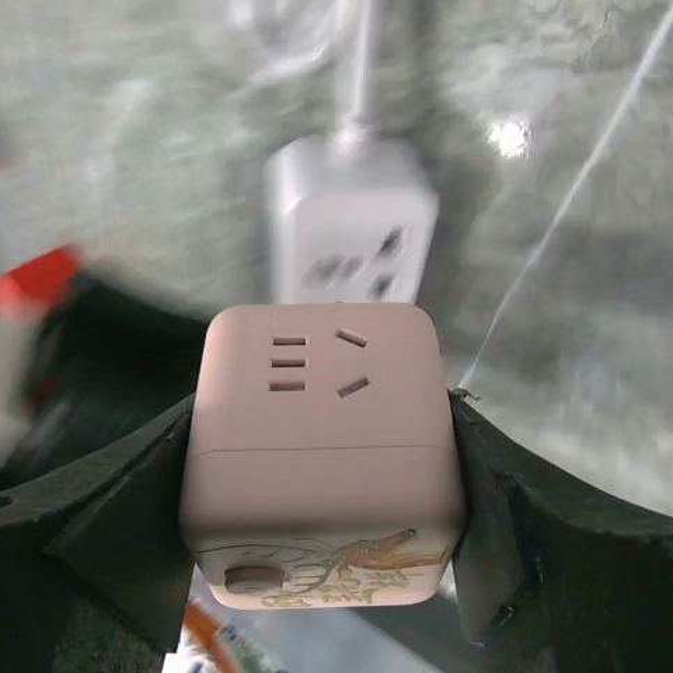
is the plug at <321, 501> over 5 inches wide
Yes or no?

No.

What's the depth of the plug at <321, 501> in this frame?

Roughly 4.1 inches.

